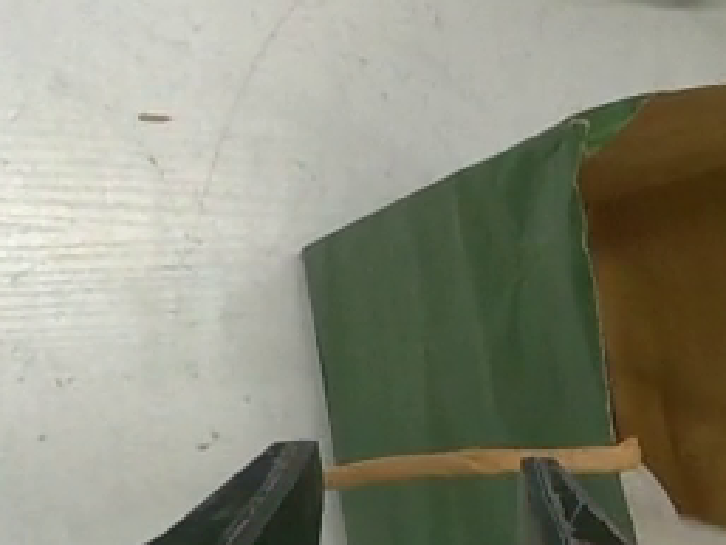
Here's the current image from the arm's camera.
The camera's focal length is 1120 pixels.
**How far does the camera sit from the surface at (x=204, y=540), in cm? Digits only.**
10.7

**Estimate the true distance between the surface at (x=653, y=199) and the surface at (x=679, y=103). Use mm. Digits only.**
180

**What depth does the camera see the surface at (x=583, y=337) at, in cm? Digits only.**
20.8

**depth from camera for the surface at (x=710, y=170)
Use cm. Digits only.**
33.7

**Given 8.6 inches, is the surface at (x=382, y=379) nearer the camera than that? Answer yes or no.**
no

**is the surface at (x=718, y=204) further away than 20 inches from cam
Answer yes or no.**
no

